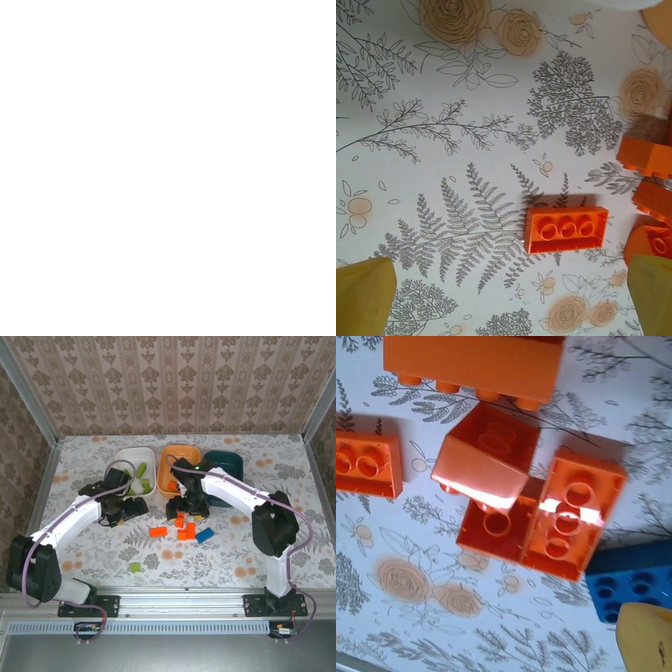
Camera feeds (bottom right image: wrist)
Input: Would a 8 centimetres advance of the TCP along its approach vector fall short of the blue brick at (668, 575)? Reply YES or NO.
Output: NO
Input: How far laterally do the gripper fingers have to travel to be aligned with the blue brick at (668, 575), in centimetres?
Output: Right by 8.8 centimetres
